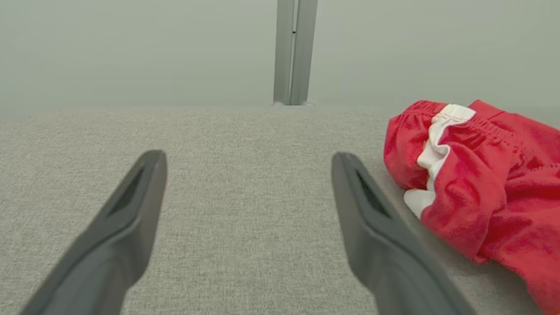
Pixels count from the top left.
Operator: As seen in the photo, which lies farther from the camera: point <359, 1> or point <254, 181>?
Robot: point <359, 1>
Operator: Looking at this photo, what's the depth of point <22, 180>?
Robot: 34.2 cm
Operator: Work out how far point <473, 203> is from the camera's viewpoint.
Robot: 26.4 cm
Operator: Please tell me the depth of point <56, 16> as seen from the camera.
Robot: 70.5 cm
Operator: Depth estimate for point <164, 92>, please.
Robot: 81.4 cm
